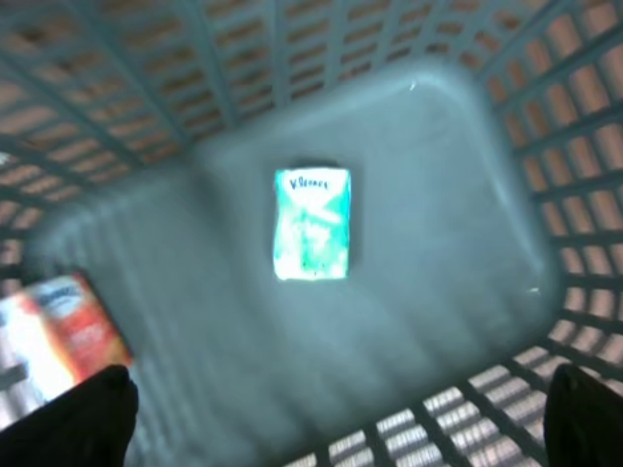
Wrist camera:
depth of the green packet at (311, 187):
29.0 cm.
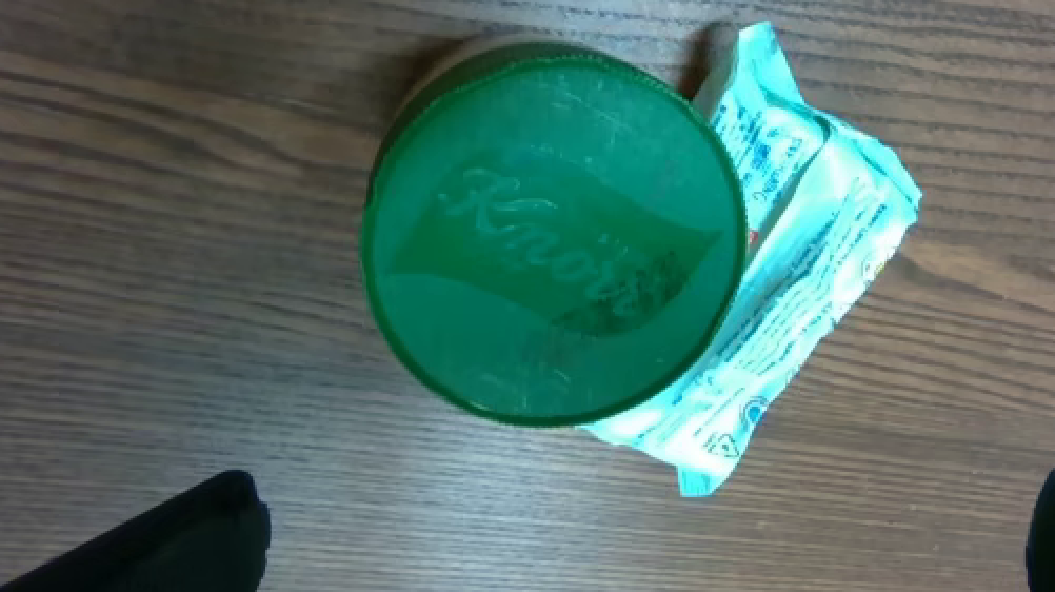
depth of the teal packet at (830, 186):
17.4 cm.
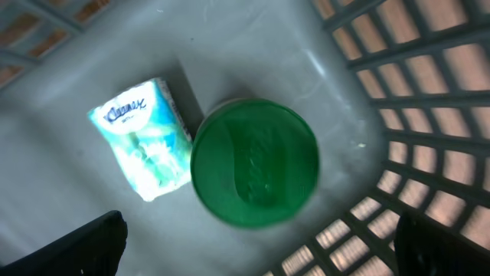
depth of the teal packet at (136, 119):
16.4 cm.
